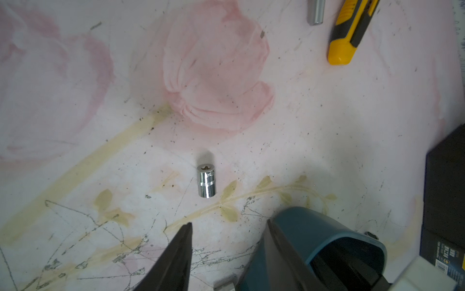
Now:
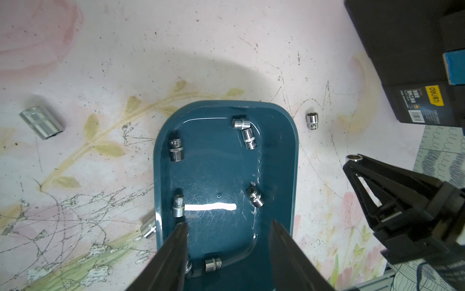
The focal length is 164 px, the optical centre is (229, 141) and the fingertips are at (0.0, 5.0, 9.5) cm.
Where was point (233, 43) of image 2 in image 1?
[348, 159]
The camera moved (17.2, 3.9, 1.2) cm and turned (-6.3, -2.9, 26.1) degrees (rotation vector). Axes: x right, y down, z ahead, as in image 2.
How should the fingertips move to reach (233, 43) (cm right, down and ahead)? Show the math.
In image 1: (348, 159)
Lens distortion: small
Corrected for the turn = (348, 159) rotated by (6.3, 2.9, -26.1) degrees = (354, 83)
Parallax in x = 354 - 233 = 121 px
Pixels from centre = 354 - 229 = 125 px
Depth = (focal length × move right - pixels from centre × move ahead) / parallax = (164 × 17.2 - 125 × 1.2) / 121 = (2820.8 - 150) / 121 = 2670.8 / 121 = 22.1 cm
Right of the camera ≈ 0.5 cm
Down from the camera ≈ -12.4 cm
From the fingertips = (right, down, depth) - fingertips = (0.5, -12.4, 22.1) - (0.0, 5.0, 9.5) = (0.5, -17.4, 12.6) cm
Between the fingers? no
